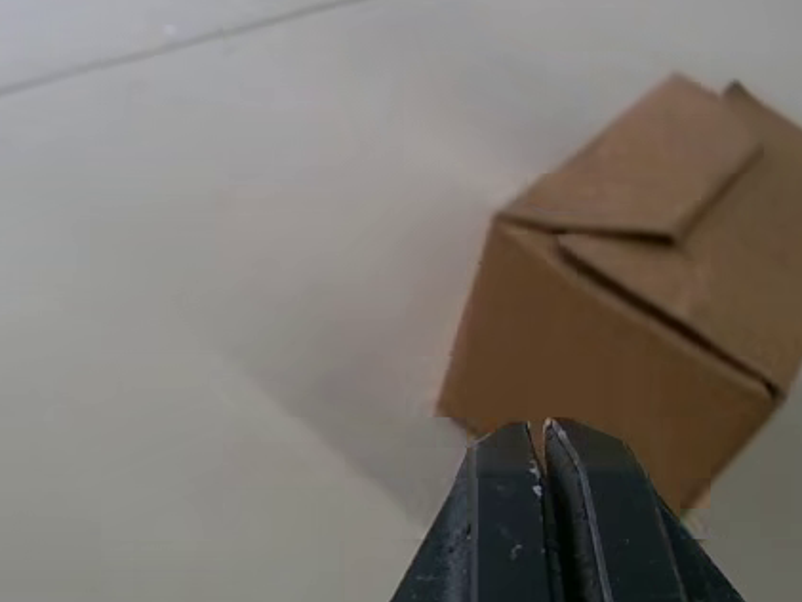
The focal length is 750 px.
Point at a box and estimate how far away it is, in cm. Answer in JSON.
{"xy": [660, 282], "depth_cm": 15.0}
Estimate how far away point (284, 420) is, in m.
0.187
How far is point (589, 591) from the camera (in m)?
0.063
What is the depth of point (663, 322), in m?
0.147
